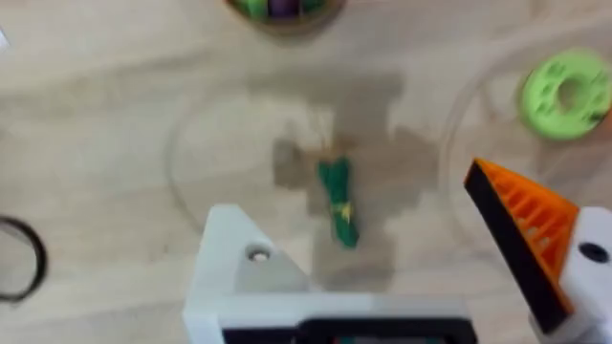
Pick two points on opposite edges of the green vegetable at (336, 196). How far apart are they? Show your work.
True span ≈ 10.3 cm
Opposite edges: (332, 161), (343, 246)
Span in pixels = √((343 - 332)² + (246 - 161)²) = 86 px
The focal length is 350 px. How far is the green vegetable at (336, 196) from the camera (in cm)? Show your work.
Distance = focal length · true span / span in pixels = 350 · 10.3 / 86 = 41.9 cm
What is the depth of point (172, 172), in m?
0.423
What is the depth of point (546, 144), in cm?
41.1
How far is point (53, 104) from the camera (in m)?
0.434
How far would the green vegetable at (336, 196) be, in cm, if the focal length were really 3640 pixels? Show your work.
Distance = focal length · true span / span in pixels = 3640 · 10.3 / 86 = 436.0 cm
